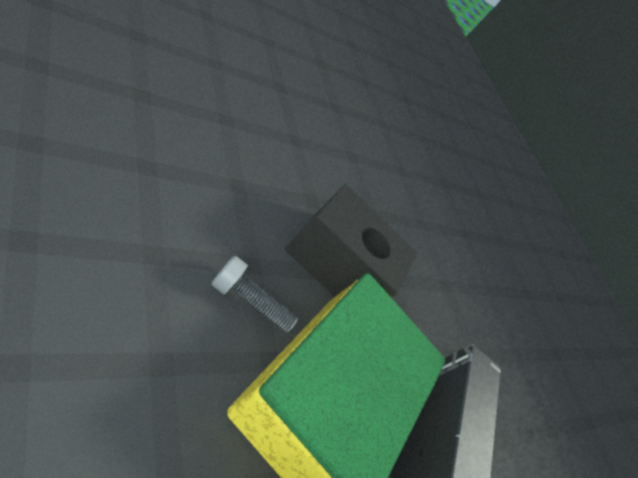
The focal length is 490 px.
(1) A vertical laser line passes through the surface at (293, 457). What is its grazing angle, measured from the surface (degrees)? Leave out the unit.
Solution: 0
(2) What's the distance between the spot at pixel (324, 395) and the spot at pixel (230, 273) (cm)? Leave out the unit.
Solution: 7.4
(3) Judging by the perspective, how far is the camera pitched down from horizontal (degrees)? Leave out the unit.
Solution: 40
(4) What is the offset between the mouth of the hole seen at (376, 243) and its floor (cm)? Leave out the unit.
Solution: 1.1
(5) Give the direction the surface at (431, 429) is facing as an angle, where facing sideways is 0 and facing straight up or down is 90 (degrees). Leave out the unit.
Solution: 0
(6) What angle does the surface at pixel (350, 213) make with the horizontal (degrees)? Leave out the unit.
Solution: 0
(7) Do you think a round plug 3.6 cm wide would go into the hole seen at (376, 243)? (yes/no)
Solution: no
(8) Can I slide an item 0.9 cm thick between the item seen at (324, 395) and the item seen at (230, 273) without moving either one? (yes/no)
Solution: no
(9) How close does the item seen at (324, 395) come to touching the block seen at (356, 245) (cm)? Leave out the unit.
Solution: 0.4
